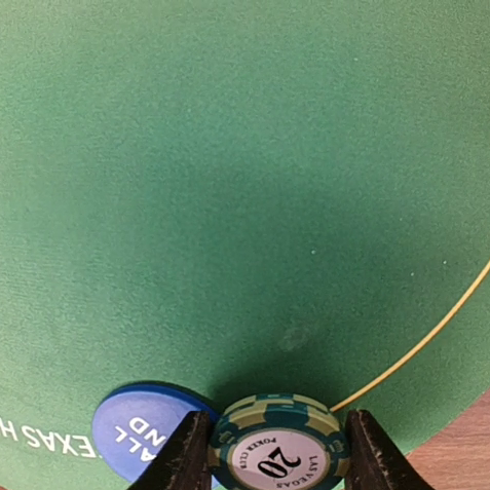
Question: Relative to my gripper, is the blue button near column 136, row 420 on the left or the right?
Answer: left

